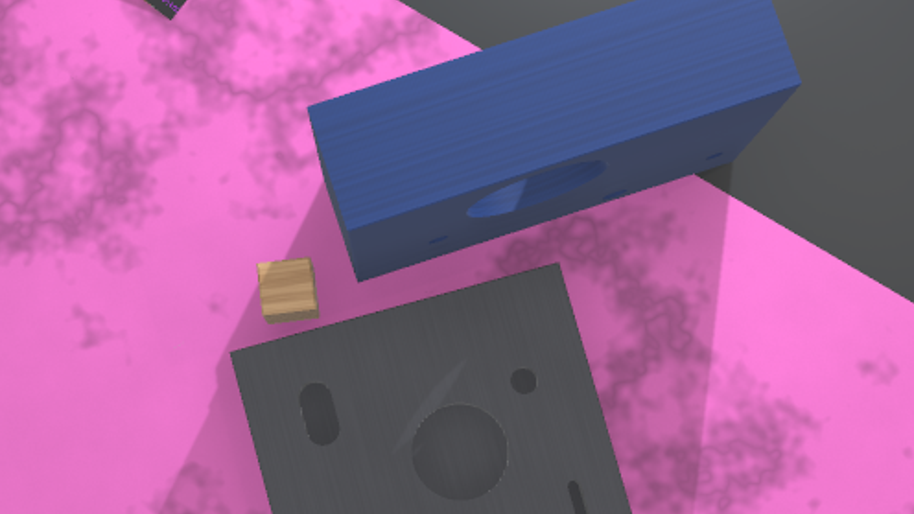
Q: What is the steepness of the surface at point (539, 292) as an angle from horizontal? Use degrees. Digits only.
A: 0
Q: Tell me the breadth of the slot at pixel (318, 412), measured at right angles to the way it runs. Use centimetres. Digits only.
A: 1.2
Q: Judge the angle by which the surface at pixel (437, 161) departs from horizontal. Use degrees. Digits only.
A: 0
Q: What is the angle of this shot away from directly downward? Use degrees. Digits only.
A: 11
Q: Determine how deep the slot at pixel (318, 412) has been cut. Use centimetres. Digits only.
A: 0.9
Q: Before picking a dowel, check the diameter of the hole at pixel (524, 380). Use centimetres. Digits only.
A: 1.0
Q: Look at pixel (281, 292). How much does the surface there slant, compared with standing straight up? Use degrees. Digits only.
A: 90
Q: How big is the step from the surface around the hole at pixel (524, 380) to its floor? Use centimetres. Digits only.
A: 0.6
